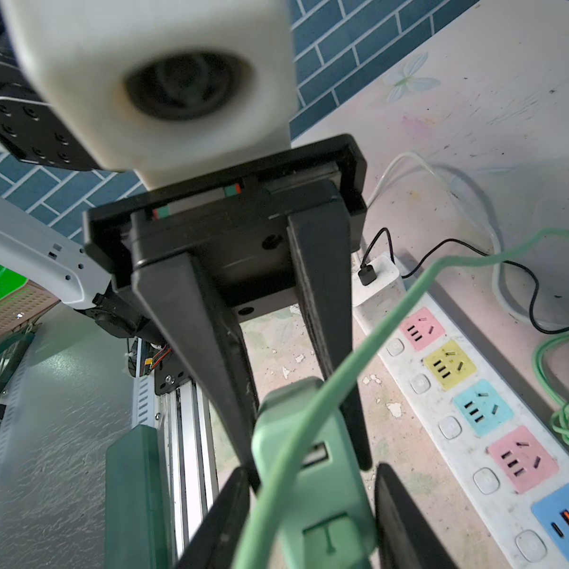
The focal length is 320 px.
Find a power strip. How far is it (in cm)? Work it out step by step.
Location: (466, 460)
Edges: (463, 491), (542, 423)
Size in pixels = sqrt((542 - 463)^2 + (491 - 423)^2) = 104 px
Real size: about 7.9 cm
Depth = focal length * real size / size in pixels = 320 * 7.9 / 104 = 24.3 cm
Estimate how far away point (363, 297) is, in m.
0.302
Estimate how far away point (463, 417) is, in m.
0.274
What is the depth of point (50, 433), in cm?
57.2
